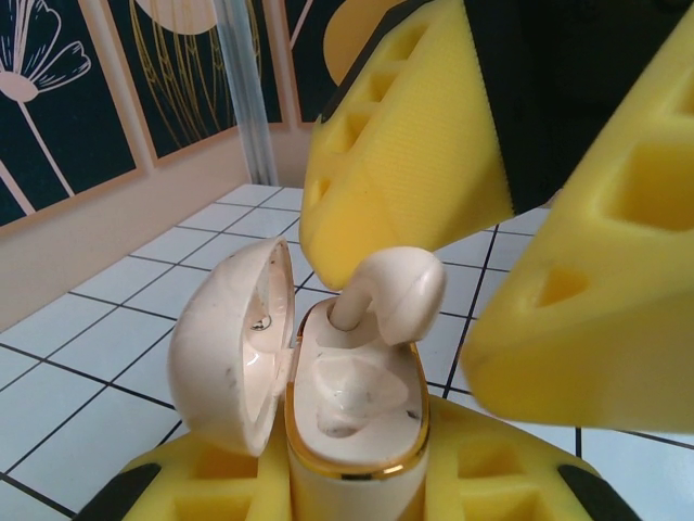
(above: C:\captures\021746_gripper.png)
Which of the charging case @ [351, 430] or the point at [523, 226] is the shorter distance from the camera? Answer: The charging case @ [351, 430]
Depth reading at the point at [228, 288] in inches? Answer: 2.6 inches
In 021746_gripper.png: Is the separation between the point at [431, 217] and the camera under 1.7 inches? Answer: No
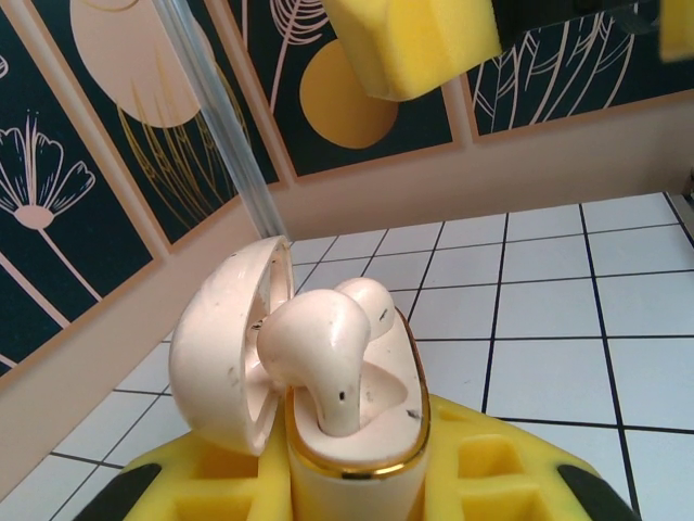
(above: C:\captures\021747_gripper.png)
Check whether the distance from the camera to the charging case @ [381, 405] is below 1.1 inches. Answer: No
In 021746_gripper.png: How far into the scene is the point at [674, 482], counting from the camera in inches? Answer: 11.0 inches
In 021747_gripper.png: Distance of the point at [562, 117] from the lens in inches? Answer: 24.7 inches
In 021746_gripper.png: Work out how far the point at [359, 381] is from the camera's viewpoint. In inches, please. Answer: 2.7 inches
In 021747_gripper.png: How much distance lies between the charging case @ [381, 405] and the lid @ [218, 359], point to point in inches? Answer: 1.0 inches
